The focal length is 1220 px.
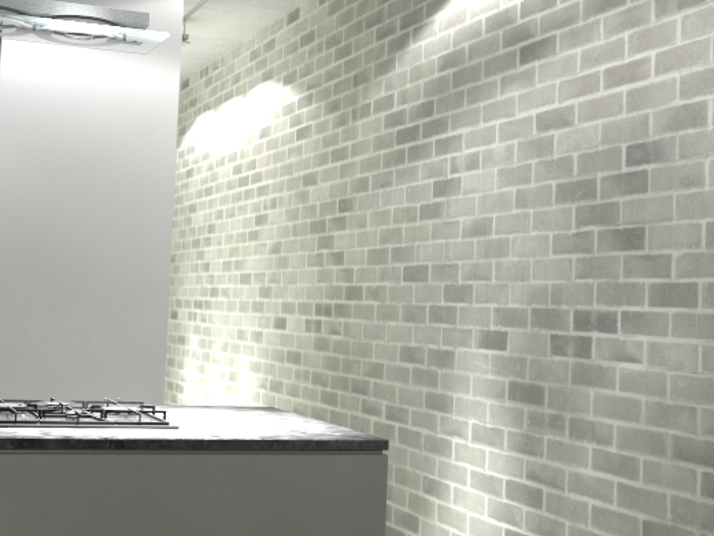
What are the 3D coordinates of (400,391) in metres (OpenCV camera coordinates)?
(0.19, 0.53, 5.32)

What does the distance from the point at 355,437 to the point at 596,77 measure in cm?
167

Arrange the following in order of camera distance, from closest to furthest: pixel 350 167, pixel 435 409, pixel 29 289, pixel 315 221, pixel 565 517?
pixel 565 517 → pixel 29 289 → pixel 435 409 → pixel 350 167 → pixel 315 221

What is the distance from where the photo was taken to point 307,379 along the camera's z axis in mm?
6386

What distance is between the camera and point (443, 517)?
4.89m

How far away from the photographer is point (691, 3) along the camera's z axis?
3602 millimetres

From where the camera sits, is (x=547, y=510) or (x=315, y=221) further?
(x=315, y=221)

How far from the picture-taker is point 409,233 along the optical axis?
5321mm

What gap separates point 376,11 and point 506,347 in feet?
6.69

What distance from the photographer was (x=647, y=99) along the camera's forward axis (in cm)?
378

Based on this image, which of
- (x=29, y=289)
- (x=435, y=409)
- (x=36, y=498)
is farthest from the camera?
(x=435, y=409)

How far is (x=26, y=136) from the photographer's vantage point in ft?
14.8

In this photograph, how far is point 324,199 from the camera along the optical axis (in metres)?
6.30

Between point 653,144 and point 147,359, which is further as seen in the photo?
point 147,359

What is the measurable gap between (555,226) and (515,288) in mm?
331

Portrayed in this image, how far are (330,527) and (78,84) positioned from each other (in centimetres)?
235

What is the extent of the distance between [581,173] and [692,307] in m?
0.73

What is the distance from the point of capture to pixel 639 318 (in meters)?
3.77

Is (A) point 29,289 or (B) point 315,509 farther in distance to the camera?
(A) point 29,289

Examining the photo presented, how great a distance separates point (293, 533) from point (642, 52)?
189 cm

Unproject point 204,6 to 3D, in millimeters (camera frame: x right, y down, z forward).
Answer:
(-872, -1501, 6890)

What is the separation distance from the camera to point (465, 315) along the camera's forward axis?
481 cm

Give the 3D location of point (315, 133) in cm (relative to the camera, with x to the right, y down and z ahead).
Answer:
(-22, -72, 646)
